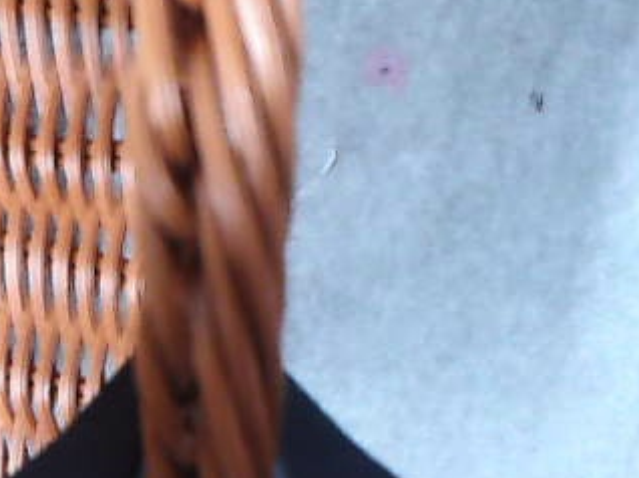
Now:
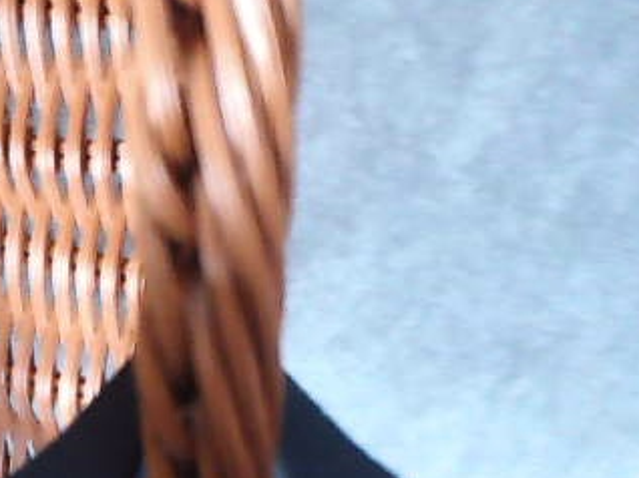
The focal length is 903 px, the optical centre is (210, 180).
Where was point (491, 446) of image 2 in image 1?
hidden
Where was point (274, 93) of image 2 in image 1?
moved
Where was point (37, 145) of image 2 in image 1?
moved
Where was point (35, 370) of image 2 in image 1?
moved
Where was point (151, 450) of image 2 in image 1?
on the gripper
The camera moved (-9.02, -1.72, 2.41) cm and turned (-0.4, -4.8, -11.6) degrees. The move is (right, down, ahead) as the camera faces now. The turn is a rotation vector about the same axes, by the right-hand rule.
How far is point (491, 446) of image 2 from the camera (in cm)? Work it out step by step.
Same point in image 1: hidden, so can't triangulate
Estimated depth ≈ 24.4 cm
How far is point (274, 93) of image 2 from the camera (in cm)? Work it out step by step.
Same point in image 1: it moved, so can't triangulate
Estimated depth ≈ 7.8 cm
